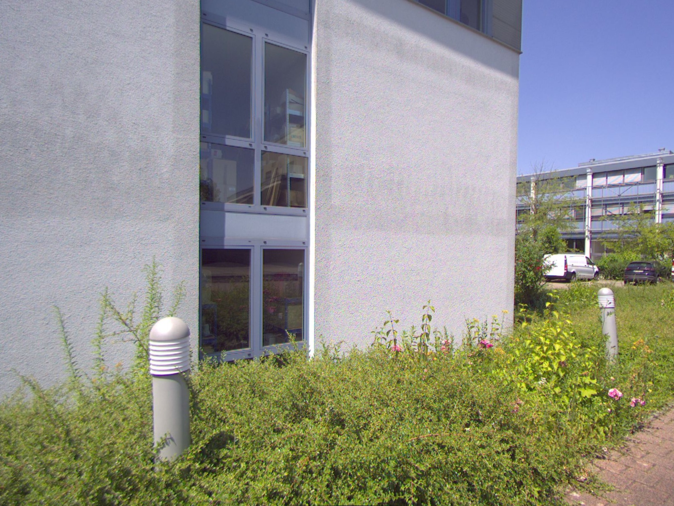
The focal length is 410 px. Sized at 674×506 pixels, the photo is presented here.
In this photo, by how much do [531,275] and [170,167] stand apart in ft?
44.8

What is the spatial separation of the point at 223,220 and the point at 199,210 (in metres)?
0.38

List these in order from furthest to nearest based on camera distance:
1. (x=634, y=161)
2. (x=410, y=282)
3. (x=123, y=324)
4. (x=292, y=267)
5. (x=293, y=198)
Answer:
(x=634, y=161) > (x=410, y=282) > (x=292, y=267) > (x=293, y=198) > (x=123, y=324)

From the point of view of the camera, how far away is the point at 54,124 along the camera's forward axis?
5112 mm

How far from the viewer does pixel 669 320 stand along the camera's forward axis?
21.6 feet

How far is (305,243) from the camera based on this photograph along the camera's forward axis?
23.5 ft

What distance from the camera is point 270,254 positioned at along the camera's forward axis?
28.5 ft

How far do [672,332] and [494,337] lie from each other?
460 cm

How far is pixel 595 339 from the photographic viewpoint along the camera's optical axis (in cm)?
537

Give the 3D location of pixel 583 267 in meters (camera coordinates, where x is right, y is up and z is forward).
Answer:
(17.44, -0.96, 28.55)

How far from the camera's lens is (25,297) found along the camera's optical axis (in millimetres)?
5014

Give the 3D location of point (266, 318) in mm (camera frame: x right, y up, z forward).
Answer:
(-1560, -1420, 9341)

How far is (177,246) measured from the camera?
19.5 feet

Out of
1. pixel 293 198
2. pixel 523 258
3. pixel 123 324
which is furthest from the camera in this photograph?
pixel 523 258

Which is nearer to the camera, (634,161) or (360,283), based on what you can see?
(360,283)

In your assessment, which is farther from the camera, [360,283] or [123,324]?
[360,283]

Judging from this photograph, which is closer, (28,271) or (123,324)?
(28,271)

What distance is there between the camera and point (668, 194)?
35886 millimetres

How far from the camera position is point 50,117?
5128mm

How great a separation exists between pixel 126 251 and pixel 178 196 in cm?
99

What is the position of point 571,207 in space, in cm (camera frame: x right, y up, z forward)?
(2491, 467, 4293)

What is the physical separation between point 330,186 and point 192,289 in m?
2.81

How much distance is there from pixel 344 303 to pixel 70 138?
4.60m
